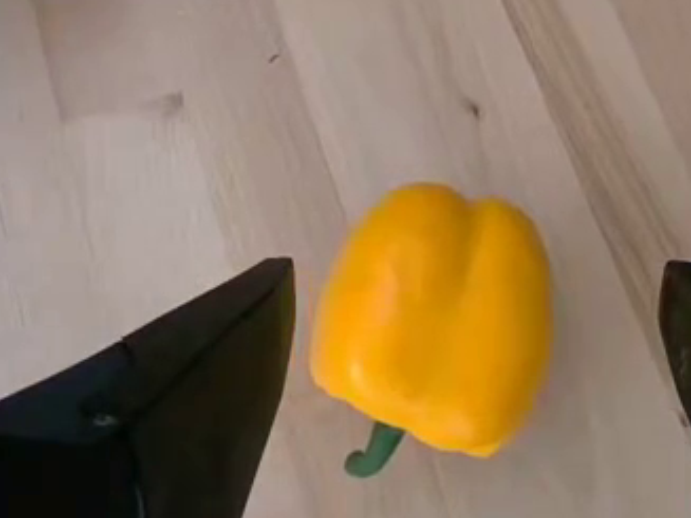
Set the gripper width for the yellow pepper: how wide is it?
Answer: 70 millimetres
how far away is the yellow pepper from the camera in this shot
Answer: Looks like 190 millimetres.
